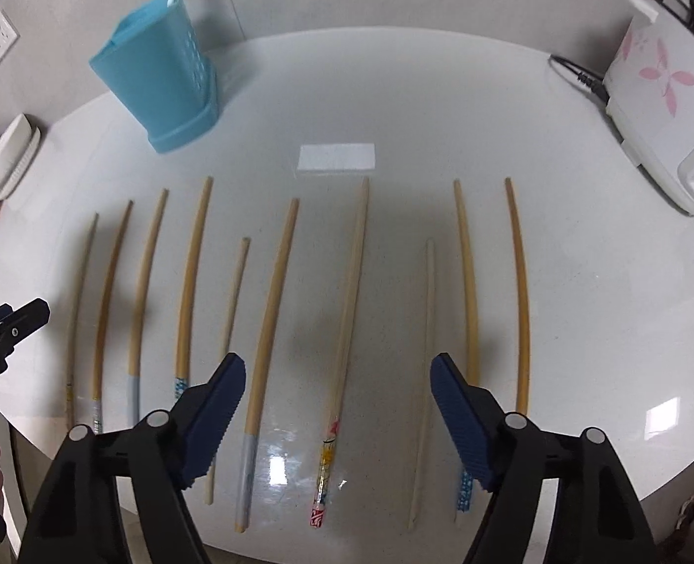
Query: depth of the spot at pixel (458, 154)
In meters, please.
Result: The photo places the spot at pixel (458, 154) at a depth of 0.214m.
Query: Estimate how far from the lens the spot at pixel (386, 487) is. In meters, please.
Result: The spot at pixel (386, 487) has a depth from the camera of 0.148m.
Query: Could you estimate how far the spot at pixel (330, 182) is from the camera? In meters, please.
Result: From the lens, the spot at pixel (330, 182) is about 0.212m away.
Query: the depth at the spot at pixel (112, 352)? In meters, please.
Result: The distance between the lens and the spot at pixel (112, 352) is 0.184m.
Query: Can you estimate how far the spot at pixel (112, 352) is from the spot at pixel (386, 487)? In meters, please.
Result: The distance of the spot at pixel (386, 487) from the spot at pixel (112, 352) is about 0.223m.
